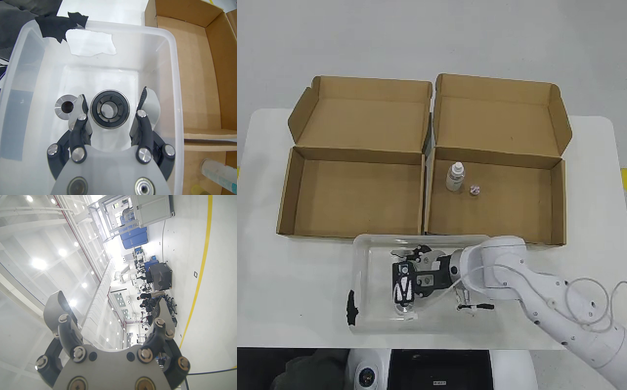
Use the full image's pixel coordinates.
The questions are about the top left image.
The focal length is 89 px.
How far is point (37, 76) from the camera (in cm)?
17.8
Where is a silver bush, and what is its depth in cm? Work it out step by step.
Position in the image: (65, 107)
Edges: (59, 117), (68, 94)
Size in pixels = sqrt((68 - 59)^2 + (117 - 94)^2) = 25 px
Real size: about 3.7 cm
Depth = focal length * real size / size in pixels = 89 * 3.7 / 25 = 13.2 cm
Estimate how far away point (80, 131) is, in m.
0.07
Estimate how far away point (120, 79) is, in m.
0.20
